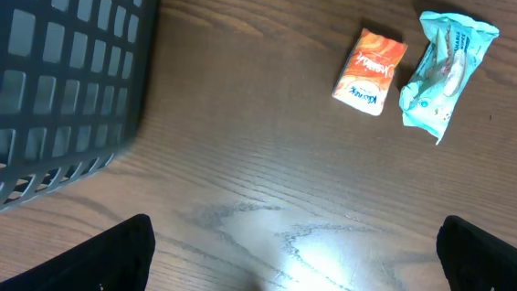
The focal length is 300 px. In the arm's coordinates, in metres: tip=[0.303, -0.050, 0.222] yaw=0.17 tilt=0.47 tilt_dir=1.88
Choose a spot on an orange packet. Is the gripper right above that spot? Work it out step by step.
Orange packet: at (362, 88)
Going straight down, the gripper lands at: (308, 158)
Offset right in the image ≈ 0.052 m
Offset up in the image ≈ 0.073 m
Image right, in the arm's axes = (cos(yaw), sin(yaw)) = (cos(0.17), sin(0.17)) = (0.986, 0.169)
Image up, in the arm's axes = (-sin(yaw), cos(yaw)) = (-0.169, 0.986)
Move = offset right * image right + offset up * image up = 0.052 * (0.986, 0.169) + 0.073 * (-0.169, 0.986) = (0.039, 0.081) m
New position = tip + move = (0.303, -0.050) + (0.039, 0.081) = (0.342, 0.031) m
Distance to move = sqrt(0.039^2 + 0.081^2) = 0.090 m
Lined up (within 0.02 m)? 0.090 >= 0.02, so no
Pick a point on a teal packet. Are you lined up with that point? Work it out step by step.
Teal packet: at (461, 36)
Going straight down, the gripper lands at: (308, 158)
Offset right in the image ≈ 0.141 m
Offset up in the image ≈ 0.119 m
Image right, in the arm's axes = (cos(yaw), sin(yaw)) = (cos(0.17), sin(0.17)) = (0.986, 0.169)
Image up, in the arm's axes = (-sin(yaw), cos(yaw)) = (-0.169, 0.986)
Move = offset right * image right + offset up * image up = 0.141 * (0.986, 0.169) + 0.119 * (-0.169, 0.986) = (0.119, 0.141) m
New position = tip + move = (0.303, -0.050) + (0.119, 0.141) = (0.422, 0.091) m
Distance to move = sqrt(0.119^2 + 0.141^2) = 0.185 m
Lined up (within 0.02 m)? 0.185 >= 0.02, so no
